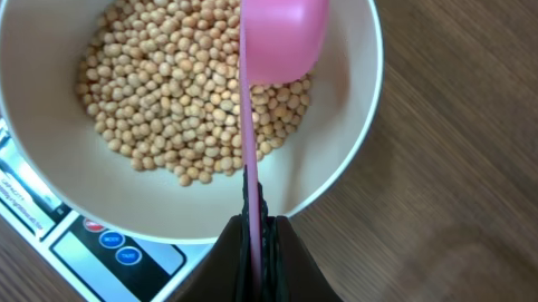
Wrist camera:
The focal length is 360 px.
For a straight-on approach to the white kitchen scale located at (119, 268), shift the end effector 8.6 cm to the left and 11.3 cm down.
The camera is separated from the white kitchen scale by 21.9 cm.
